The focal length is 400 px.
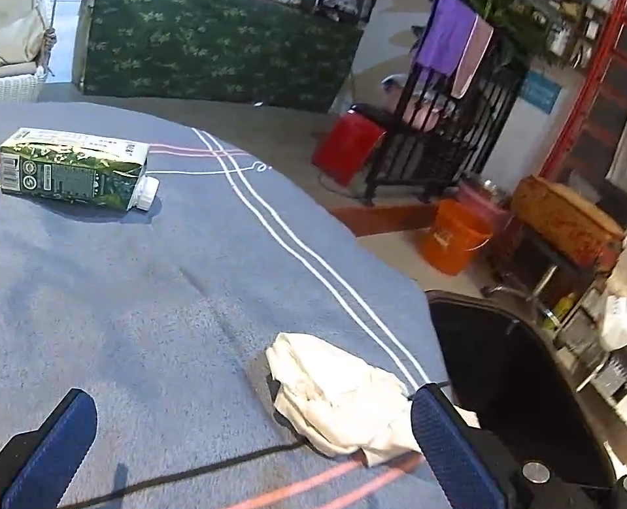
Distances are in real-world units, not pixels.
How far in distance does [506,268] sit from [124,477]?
86.31 inches

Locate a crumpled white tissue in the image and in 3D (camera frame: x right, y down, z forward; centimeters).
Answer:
[337,400], at (1.2, 6.8, 17.9)

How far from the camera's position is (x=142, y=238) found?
273 millimetres

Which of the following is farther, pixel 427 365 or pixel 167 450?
pixel 427 365

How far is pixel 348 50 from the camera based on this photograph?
2749mm

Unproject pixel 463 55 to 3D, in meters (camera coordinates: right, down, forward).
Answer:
(0.665, -0.842, 1.484)

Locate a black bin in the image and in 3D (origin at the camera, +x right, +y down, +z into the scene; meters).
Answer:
(520,394), at (0.267, 0.168, 0.437)

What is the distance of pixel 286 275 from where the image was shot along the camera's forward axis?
0.934 ft

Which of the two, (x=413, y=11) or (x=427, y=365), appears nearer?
(x=427, y=365)

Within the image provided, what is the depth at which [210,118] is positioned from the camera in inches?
81.24

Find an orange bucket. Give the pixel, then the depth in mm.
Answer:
(456, 238), 1717 mm

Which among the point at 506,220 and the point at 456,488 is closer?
the point at 456,488

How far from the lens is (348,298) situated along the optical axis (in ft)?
0.925

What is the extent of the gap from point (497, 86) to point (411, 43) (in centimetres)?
74.4

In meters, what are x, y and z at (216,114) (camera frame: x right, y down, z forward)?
(-0.535, -0.811, 2.153)

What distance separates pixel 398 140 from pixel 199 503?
1691mm

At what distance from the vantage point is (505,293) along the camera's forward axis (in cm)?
184.5

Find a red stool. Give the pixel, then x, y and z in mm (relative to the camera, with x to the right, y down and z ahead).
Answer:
(347,145), at (165, -504, 1815)

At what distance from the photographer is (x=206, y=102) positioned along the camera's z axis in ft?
7.473

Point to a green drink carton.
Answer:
(76,169)

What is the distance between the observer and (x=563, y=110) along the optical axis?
184.6 cm

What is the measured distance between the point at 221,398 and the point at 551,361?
0.409m
